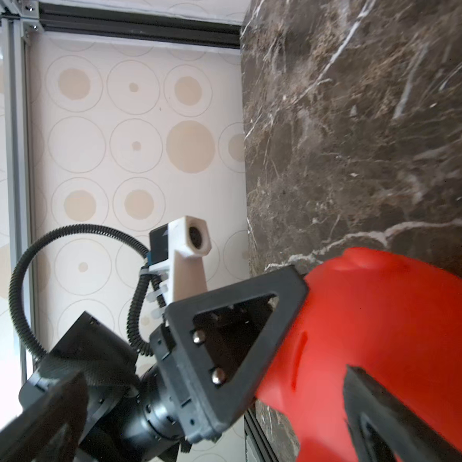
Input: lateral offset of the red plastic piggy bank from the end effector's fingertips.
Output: 8.7 centimeters to the right
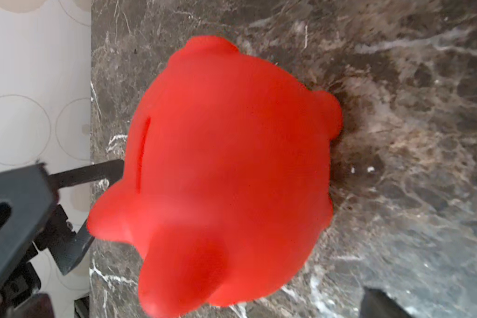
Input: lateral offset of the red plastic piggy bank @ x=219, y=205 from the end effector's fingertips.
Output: 0.4 centimeters to the right
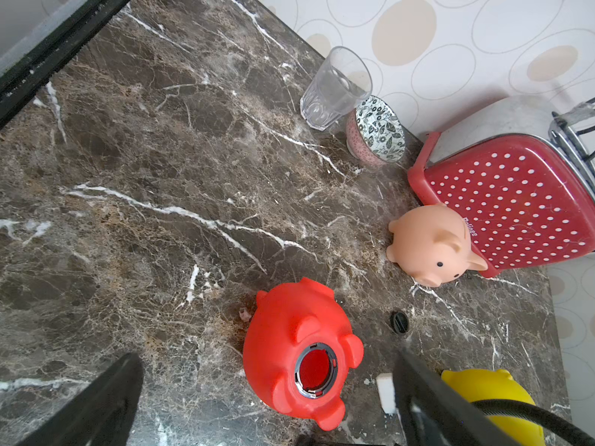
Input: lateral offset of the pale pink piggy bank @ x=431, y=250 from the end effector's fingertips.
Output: 23.7 centimeters to the right
